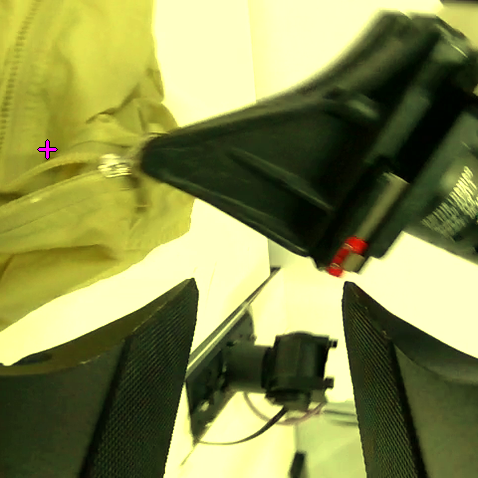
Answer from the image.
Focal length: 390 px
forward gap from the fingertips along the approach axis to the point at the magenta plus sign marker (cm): 11
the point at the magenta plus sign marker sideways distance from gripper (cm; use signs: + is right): -14
